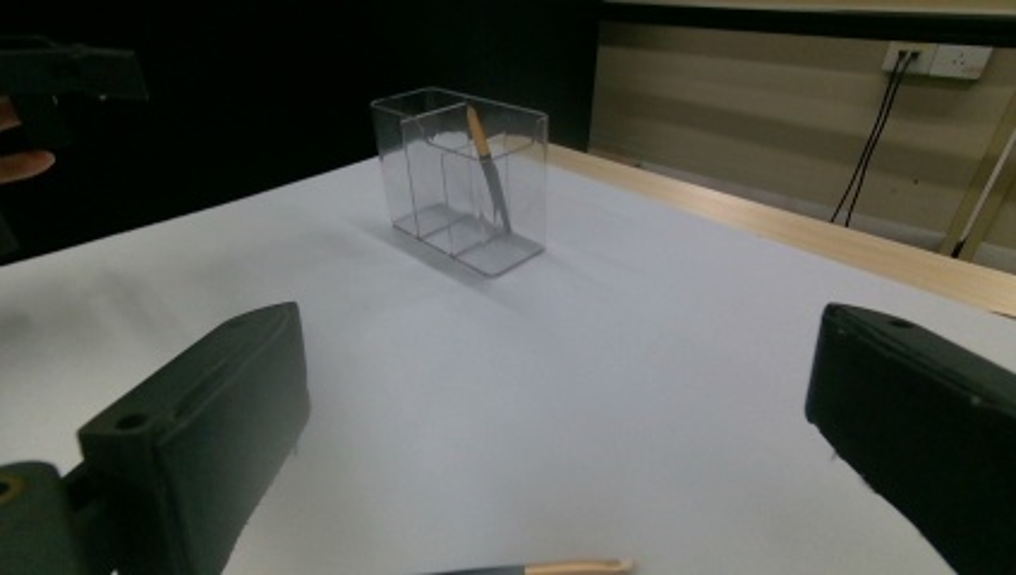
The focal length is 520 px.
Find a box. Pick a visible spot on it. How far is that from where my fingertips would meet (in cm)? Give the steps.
Where the fingertips would meet: at (547, 317), depth ≈ 11.2 cm
Box: at (492, 171), depth ≈ 32.1 cm
Ahead = object depth − fingertip depth = 32.1 − 11.2 = 20.9 cm
Right of the fingertips ≈ -1.8 cm
Down from the fingertips ≈ -7.8 cm
Total distance = √(ahead² + right² + down²) = √(20.9² + (-1.8)² + (-7.8)²) = 22.4 cm
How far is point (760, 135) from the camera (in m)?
1.434
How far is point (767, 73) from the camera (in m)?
1.355
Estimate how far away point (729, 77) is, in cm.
143.1
